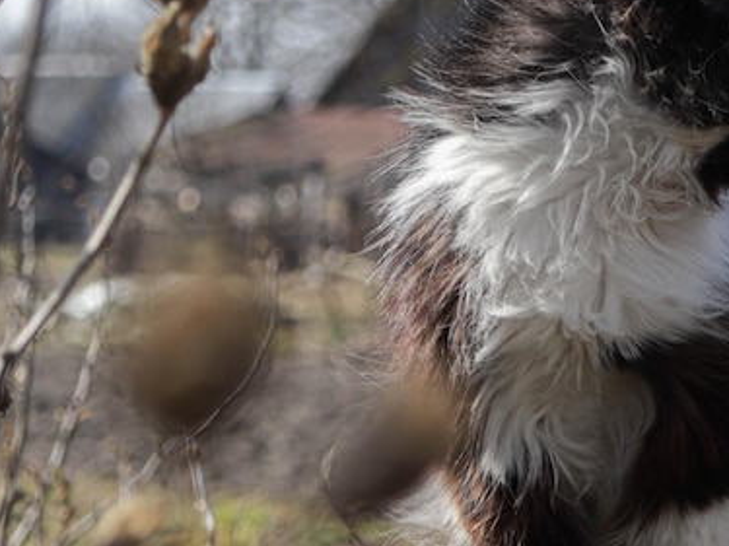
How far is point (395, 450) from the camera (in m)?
0.914
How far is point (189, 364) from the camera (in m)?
0.737
